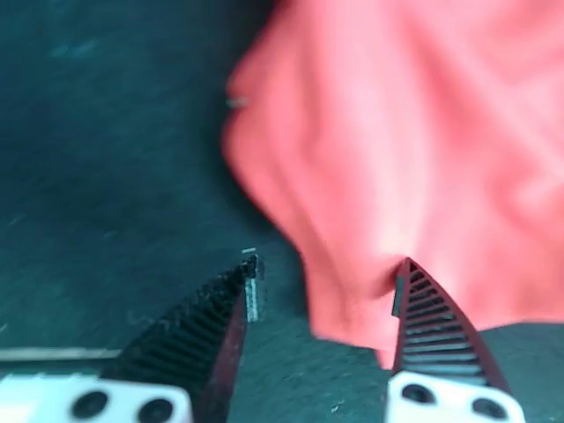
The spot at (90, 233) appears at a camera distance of 13.6 cm.
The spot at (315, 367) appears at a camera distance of 16.1 cm.
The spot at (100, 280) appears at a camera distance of 14.4 cm.
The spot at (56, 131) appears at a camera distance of 12.2 cm.
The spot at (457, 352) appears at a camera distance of 8.7 cm.
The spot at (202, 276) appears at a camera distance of 14.3 cm.
